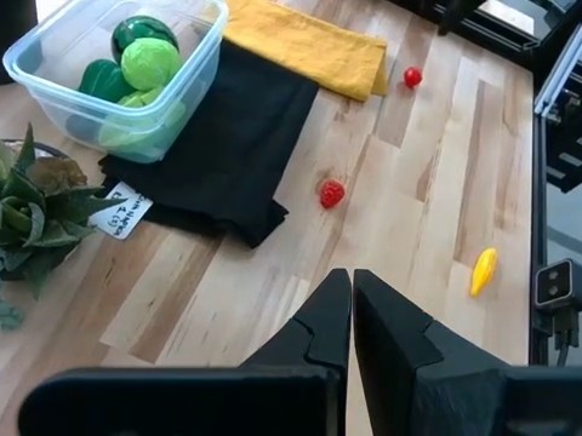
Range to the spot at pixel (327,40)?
approx. 52.4 centimeters
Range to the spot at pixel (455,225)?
approx. 42.4 centimeters
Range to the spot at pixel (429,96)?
approx. 52.8 centimeters
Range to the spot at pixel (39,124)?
approx. 37.9 centimeters
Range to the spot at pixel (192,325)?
approx. 31.9 centimeters
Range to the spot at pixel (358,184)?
approx. 42.4 centimeters
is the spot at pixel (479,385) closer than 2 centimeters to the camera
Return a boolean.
false
